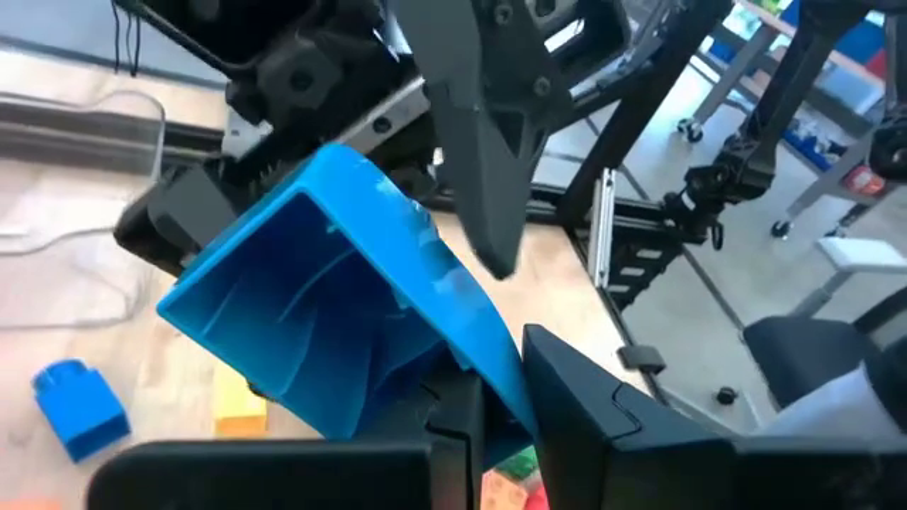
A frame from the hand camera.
What's the distance from my viewpoint to the blue brick near [80, 405]? No need to be exact.
Answer:
In camera coordinates, the blue brick near [80, 405] has a depth of 11 inches.
